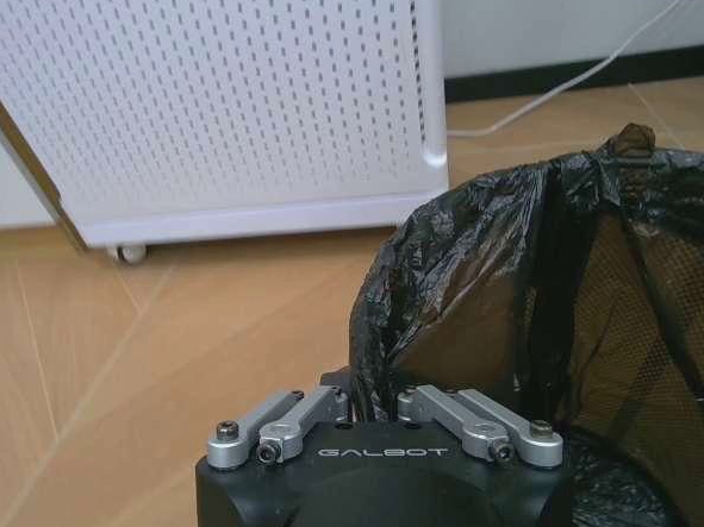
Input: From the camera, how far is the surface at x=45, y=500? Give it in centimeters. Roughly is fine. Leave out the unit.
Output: 46
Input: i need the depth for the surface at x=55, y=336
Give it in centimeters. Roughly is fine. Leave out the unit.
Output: 65
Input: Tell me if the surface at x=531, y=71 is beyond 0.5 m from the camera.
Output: Yes
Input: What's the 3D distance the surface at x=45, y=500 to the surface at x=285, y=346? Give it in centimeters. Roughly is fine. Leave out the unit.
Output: 29
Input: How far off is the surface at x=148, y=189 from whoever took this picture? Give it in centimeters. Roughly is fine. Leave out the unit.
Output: 68
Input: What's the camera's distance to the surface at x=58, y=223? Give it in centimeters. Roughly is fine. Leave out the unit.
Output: 79
